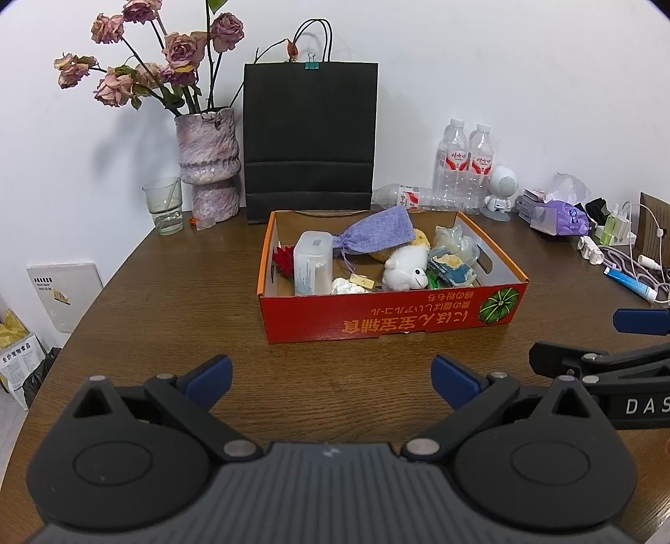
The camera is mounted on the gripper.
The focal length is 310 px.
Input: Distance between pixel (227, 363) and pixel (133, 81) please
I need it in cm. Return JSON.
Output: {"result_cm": 56.6}
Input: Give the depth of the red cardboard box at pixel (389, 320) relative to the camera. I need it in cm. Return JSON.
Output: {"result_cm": 35.1}
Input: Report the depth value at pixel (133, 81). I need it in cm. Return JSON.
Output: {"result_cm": 39.1}
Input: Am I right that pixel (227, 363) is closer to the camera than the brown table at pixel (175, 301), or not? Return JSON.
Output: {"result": true}
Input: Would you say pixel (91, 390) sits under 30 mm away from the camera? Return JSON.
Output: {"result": false}
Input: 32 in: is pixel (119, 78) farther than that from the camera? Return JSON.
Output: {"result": false}
